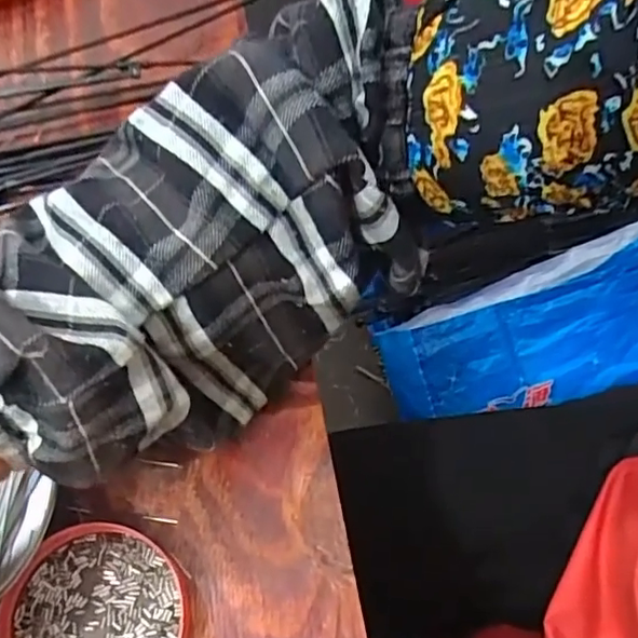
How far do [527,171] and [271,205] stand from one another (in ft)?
0.281

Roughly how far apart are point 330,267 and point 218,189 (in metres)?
0.051

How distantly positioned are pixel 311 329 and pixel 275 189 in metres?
0.067

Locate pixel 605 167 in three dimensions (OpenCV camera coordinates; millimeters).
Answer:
(86, -43, 205)

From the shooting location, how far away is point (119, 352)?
19.9cm

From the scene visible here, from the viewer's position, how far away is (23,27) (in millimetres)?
440

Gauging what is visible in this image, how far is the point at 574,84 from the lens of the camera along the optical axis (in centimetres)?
19.6

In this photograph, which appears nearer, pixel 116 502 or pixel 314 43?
pixel 314 43

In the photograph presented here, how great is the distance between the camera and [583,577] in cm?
41.0

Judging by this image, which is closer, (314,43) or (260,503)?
(314,43)

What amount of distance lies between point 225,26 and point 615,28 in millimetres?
289

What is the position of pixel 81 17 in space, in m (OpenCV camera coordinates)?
(-0.157, -0.191, 0.443)

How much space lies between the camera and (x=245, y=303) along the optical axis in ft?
0.788

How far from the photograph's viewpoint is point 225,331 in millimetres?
242

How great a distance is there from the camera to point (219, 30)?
425 mm

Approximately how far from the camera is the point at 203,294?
0.746ft

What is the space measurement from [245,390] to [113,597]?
0.363ft

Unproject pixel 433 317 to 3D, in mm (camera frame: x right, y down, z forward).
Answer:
(184, 7, 1053)

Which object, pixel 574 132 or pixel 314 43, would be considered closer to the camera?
pixel 574 132

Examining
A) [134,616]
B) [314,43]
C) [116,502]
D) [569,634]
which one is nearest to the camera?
[314,43]

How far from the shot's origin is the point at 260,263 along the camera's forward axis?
22.9cm

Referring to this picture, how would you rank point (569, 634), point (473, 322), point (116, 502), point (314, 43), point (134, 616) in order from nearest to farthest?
point (314, 43)
point (134, 616)
point (116, 502)
point (569, 634)
point (473, 322)

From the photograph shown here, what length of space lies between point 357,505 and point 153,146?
14.21 inches
